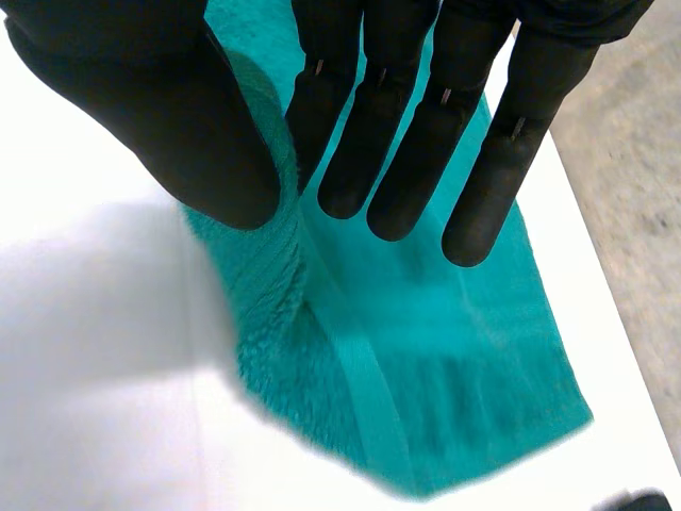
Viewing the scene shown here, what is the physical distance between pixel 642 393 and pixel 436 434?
0.391m

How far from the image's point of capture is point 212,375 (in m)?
0.153

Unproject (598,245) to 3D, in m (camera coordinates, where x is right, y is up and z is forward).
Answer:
(0.339, 0.009, 0.539)

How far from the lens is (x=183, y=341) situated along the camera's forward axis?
5.90 inches

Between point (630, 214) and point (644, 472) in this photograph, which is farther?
point (630, 214)

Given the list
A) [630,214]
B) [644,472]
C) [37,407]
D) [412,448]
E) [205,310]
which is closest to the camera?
[37,407]

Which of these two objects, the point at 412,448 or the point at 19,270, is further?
the point at 412,448

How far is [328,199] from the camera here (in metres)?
0.136

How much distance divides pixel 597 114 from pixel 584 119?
0.016 m

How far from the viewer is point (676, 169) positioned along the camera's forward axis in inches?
19.05

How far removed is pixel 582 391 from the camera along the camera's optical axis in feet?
1.174

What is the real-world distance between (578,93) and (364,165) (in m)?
0.573

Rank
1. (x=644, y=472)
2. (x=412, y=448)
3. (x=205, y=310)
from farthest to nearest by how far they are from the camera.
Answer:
(x=644, y=472) > (x=412, y=448) > (x=205, y=310)

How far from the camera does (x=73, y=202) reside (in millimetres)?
142

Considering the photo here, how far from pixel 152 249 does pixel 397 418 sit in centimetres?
13.6

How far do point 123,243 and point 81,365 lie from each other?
0.043 metres

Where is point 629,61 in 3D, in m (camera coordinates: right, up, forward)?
(0.370, 0.241, 0.524)

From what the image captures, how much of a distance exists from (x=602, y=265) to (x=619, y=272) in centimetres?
2.0

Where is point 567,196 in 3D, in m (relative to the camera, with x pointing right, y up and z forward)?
(0.298, 0.072, 0.537)

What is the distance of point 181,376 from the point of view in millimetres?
145

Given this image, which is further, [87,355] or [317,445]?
[317,445]

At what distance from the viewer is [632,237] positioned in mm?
513

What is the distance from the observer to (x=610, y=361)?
433mm
